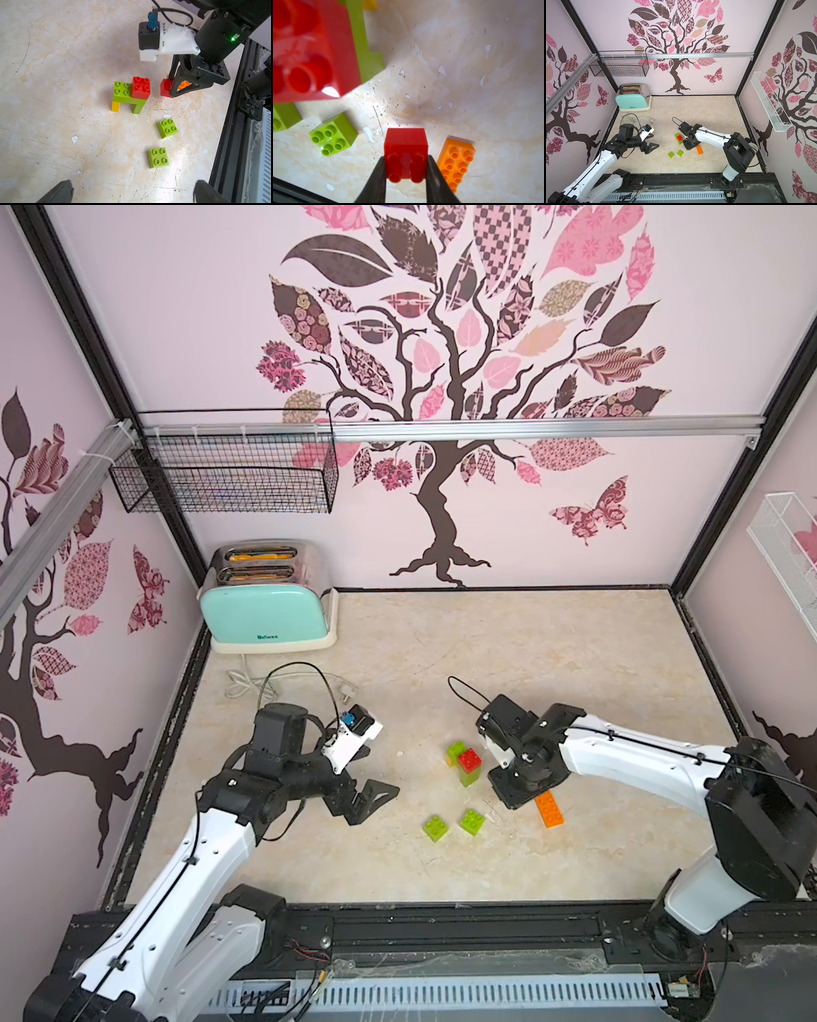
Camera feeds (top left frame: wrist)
[request] Planning a pinch grasp on the loose green brick at [167, 128]: how wide is it? No need to be exact. Tell me briefly.
[reply] Just about 4 cm.
[request] How wide must the gripper open to fit around the mounted red brick at [141, 87]? No need to be exact. Tell me briefly.
[reply] 3 cm wide.
[request] distance camera the mounted red brick at [141, 87]
No need to be exact. Tell me briefly.
[reply] Maybe 24 cm.
